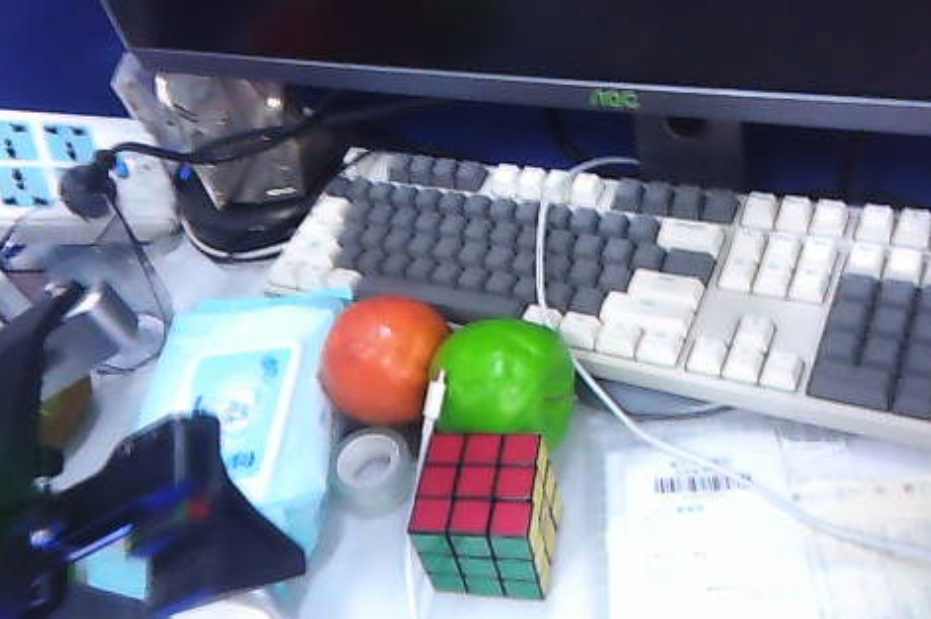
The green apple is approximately 7.7 centimeters in width.
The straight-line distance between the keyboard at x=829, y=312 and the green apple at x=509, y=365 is 17.3 centimeters.
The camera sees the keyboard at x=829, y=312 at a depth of 47.4 centimeters.
